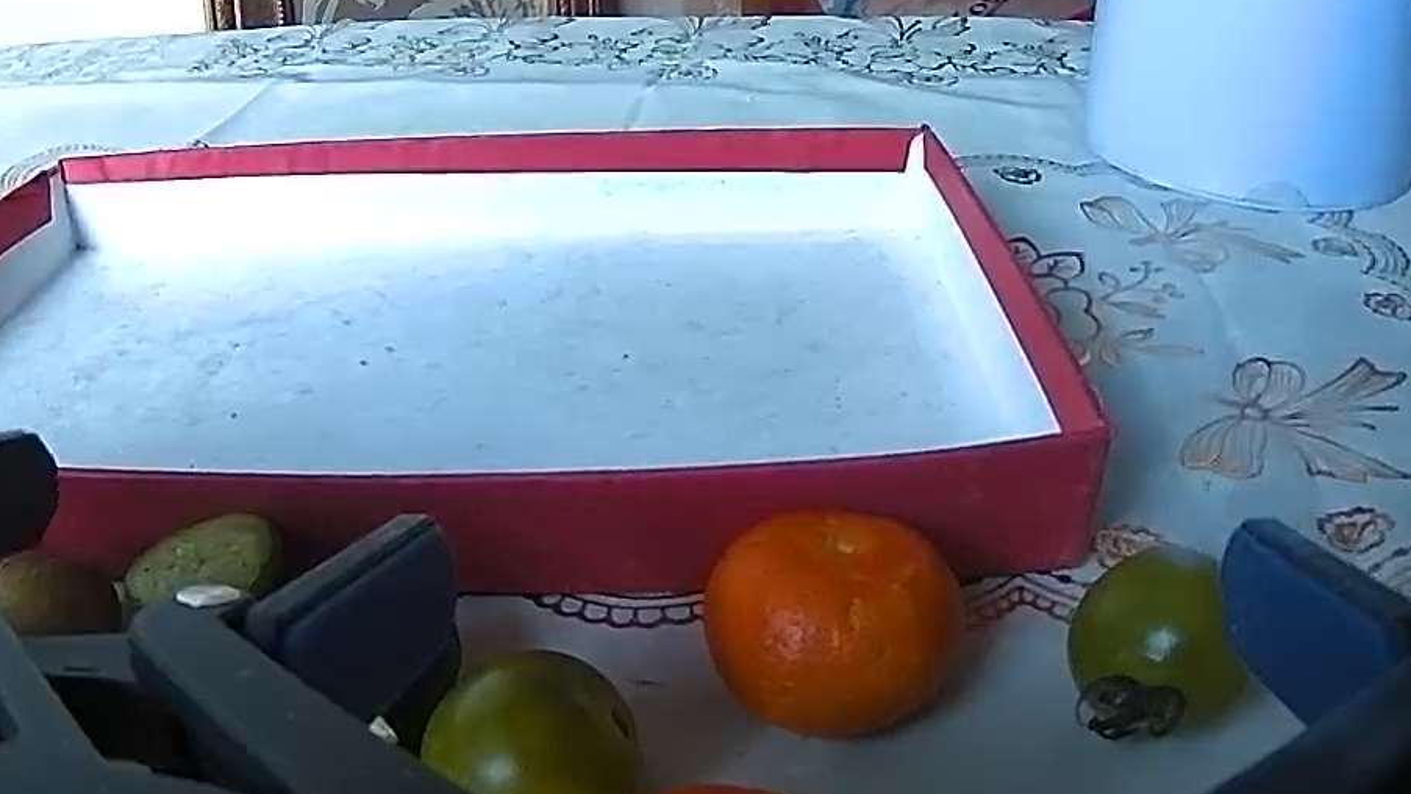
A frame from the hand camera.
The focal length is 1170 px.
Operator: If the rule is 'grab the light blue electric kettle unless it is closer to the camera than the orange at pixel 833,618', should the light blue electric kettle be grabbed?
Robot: yes
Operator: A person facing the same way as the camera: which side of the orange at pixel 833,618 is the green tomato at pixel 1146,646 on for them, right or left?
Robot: right
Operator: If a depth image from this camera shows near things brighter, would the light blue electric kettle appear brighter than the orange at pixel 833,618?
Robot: no
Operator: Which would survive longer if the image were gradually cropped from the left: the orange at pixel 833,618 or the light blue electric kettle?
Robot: the light blue electric kettle
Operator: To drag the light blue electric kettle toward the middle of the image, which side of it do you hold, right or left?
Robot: left
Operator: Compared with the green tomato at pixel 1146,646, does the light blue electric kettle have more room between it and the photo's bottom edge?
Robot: yes
